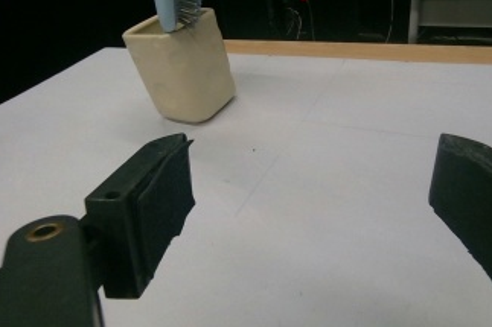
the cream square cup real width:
9.5 cm
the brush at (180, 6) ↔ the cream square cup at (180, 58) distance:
5.0 cm
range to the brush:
29.8 cm
